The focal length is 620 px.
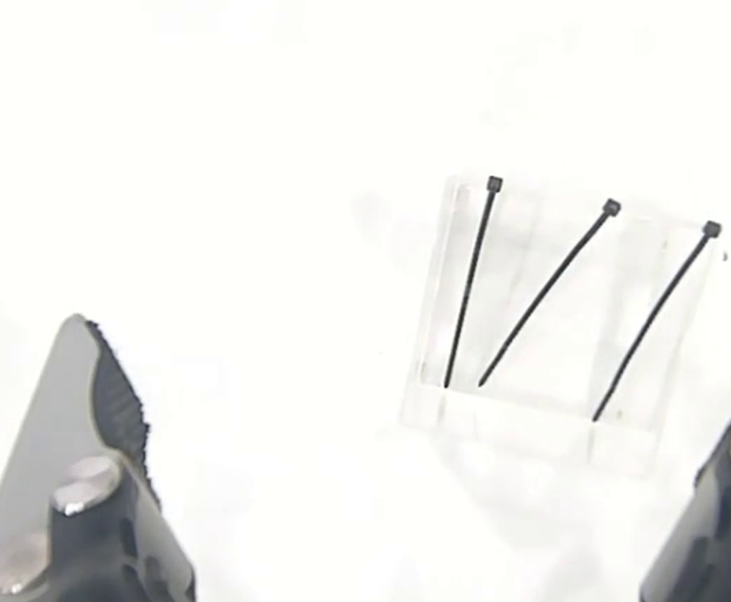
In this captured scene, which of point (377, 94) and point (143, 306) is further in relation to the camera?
point (143, 306)

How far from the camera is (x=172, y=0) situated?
255 millimetres

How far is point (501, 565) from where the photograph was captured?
10.84 inches

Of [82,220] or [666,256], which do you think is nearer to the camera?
[666,256]

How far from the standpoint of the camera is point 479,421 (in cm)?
26.4

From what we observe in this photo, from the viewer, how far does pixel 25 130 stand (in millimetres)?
285

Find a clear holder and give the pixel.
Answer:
[510,410]

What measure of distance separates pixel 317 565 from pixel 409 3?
0.818 feet

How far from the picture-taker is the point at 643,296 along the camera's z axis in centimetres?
23.4

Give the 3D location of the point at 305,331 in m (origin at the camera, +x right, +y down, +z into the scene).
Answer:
(-0.023, 0.013, 0.276)

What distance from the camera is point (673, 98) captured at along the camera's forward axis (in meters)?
0.215

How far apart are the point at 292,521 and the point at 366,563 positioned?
3.9 cm

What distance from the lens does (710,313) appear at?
228 millimetres

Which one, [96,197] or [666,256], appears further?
[96,197]

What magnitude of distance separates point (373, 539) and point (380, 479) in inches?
1.18

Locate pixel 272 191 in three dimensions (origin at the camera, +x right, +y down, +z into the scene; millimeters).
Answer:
(-36, -46, 265)

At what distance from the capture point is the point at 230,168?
26.7 centimetres

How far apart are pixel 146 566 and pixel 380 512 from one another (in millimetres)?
211
